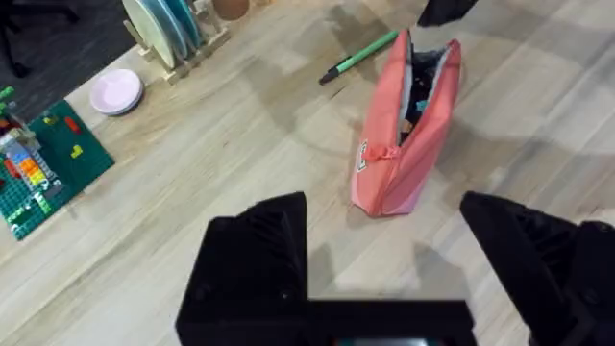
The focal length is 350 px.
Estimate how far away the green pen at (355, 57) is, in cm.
53.1
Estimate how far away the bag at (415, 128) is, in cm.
40.3
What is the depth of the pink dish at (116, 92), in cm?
52.5
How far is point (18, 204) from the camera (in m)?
0.491
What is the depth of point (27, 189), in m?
0.498
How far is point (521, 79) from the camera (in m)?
0.480
